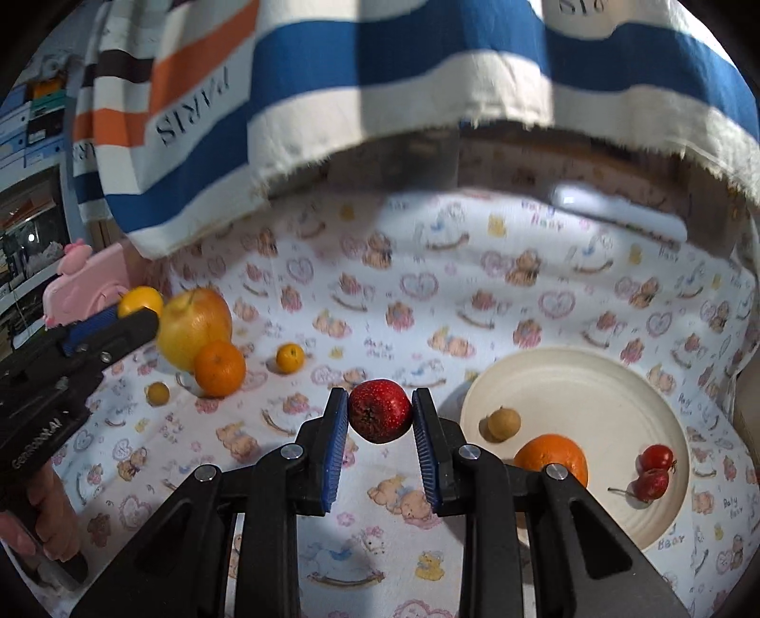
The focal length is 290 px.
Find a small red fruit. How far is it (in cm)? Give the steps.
Position in the image: (378, 404)
Edge pixels: (379, 379), (381, 443)
Span in pixels = √((381 - 379)² + (443 - 379)²) = 64 px
True span ≈ 2.7 cm
Depth = focal length × true span / span in pixels = 290 × 2.7 / 64 = 12.2 cm
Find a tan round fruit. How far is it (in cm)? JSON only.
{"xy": [505, 421], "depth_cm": 17.3}
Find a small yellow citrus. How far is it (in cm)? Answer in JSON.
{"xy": [146, 297], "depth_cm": 12.2}
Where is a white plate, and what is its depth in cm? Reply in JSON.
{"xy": [587, 398], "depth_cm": 19.8}
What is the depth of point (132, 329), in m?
0.108
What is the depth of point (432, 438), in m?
0.086
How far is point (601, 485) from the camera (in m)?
0.130
